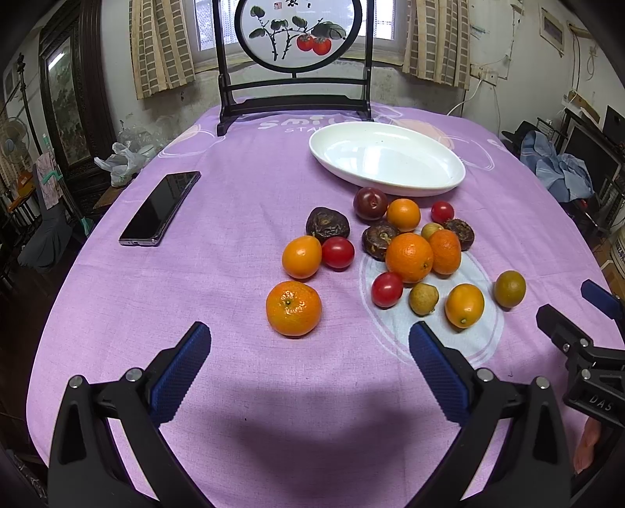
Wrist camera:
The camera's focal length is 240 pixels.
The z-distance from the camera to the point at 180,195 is 31 cm.
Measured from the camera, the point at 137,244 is 25 cm away.
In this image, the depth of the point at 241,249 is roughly 25 cm.
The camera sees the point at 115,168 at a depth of 83 cm.
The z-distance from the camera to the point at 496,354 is 16 cm.
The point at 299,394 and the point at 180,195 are 30 cm apart.
